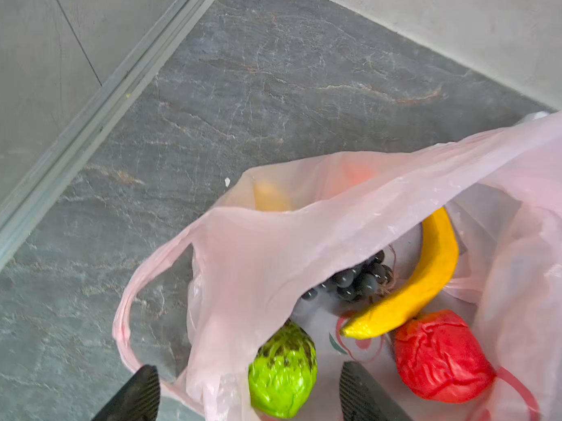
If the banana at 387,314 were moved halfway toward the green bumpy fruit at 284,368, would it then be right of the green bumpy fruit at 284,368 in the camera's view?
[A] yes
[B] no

[A]

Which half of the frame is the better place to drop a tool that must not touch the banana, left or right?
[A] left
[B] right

[A]

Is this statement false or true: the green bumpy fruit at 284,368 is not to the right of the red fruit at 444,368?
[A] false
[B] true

[B]

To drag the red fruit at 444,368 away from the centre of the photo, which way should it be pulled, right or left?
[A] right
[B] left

[A]

